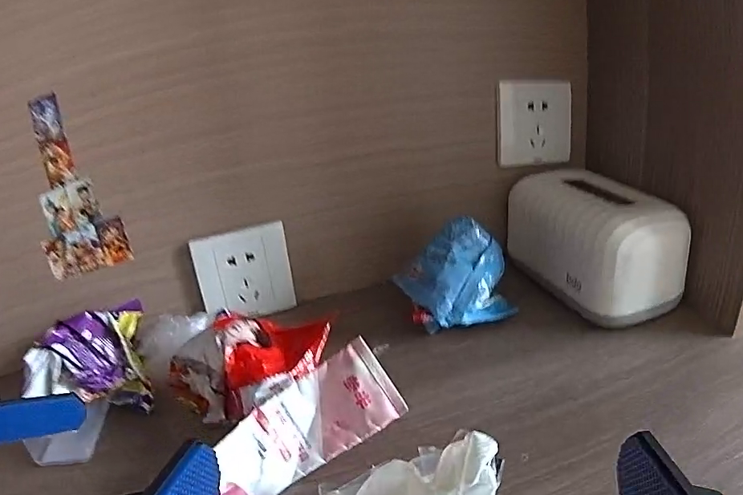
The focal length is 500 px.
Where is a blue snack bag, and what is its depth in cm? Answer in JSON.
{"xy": [452, 281], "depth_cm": 37.4}
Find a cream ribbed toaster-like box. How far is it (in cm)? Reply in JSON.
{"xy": [603, 245], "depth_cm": 36.0}
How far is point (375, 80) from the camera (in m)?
0.397
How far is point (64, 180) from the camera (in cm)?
33.3
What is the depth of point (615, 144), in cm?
45.7
